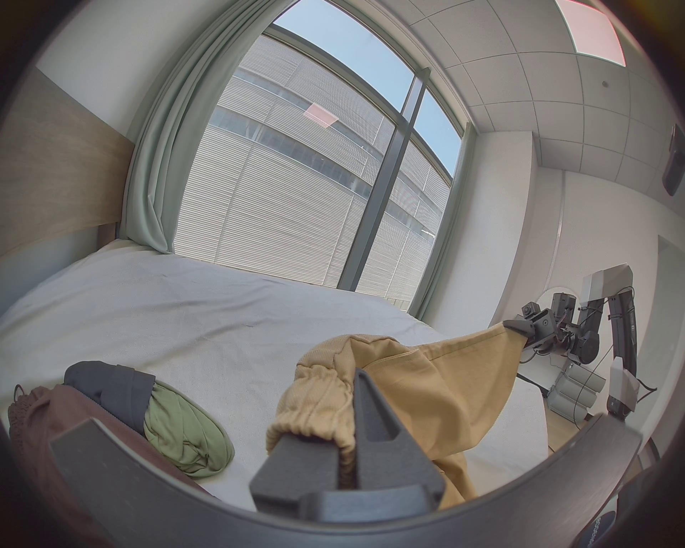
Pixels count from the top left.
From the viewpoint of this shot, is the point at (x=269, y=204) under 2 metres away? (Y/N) Y.
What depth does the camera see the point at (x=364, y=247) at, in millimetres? Approximately 1447 millimetres.
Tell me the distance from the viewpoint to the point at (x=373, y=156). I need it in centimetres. The depth is 139.1 centimetres.
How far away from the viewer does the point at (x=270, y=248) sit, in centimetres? It's roughly 115.6 centimetres from the lens.
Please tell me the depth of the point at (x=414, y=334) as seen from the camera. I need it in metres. The point at (x=414, y=334) sits about 0.975 metres away.
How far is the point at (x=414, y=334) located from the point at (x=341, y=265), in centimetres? Just about 79.3 centimetres.
